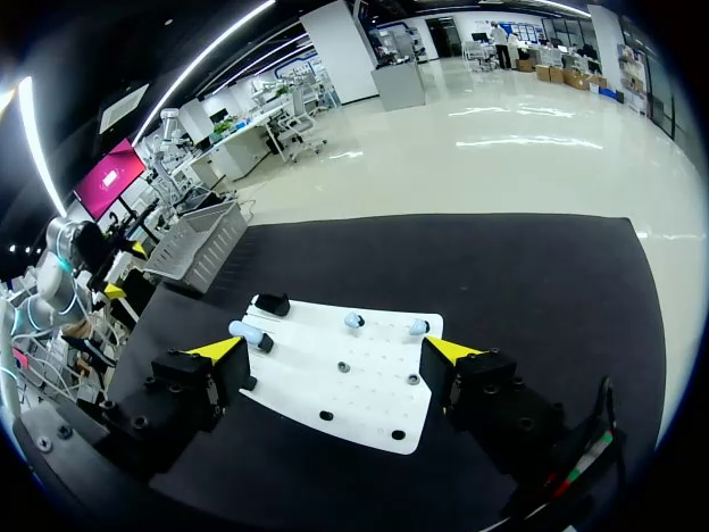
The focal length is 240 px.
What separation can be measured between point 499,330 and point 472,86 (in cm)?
489.1

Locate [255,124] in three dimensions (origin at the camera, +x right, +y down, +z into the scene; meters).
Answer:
(-1.417, -2.045, 2.824)

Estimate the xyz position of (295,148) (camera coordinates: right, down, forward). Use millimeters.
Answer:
(-893, -1824, 3337)

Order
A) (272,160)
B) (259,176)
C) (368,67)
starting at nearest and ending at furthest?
1. (259,176)
2. (272,160)
3. (368,67)

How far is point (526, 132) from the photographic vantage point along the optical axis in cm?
178.1

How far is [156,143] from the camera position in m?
1.75

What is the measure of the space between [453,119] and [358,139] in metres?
1.27

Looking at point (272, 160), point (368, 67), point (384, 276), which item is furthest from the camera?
point (368, 67)

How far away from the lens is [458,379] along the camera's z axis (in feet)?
0.23

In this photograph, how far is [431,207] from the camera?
60.92 inches

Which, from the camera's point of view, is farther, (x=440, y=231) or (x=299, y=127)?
(x=299, y=127)

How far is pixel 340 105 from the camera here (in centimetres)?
469.1

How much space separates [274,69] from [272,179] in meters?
4.37

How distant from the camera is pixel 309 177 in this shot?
2513 mm

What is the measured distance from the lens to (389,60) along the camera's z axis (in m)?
2.99

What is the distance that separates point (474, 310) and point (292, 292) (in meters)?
0.26

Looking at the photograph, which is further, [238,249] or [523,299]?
[238,249]

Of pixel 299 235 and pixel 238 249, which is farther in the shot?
pixel 238 249

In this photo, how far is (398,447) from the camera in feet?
0.60

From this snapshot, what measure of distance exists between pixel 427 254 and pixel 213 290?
42.8 cm

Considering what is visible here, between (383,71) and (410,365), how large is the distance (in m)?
3.96

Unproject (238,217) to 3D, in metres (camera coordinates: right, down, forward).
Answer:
(-0.285, -0.118, 0.535)

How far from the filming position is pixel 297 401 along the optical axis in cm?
24.6
